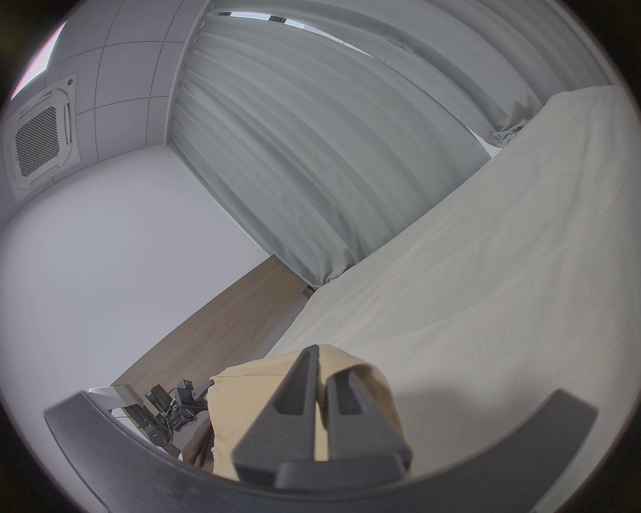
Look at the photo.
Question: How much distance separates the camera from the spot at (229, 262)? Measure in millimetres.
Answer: 1276

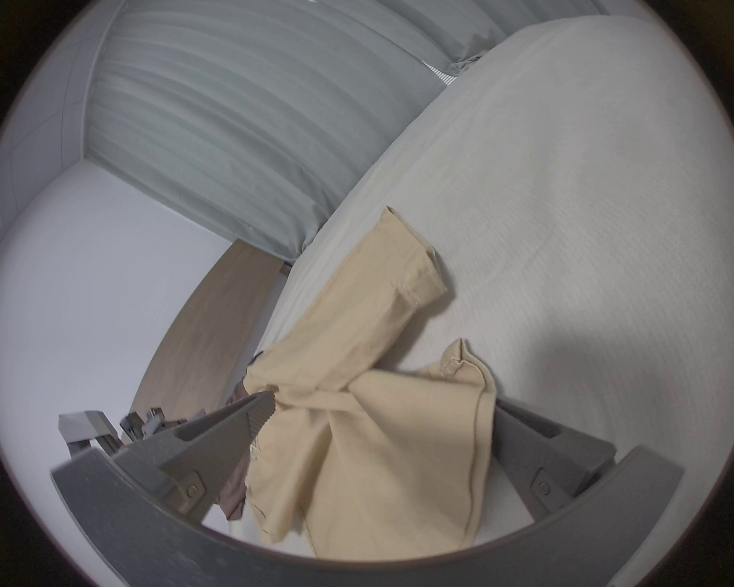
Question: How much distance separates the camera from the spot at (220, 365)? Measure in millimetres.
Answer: 810

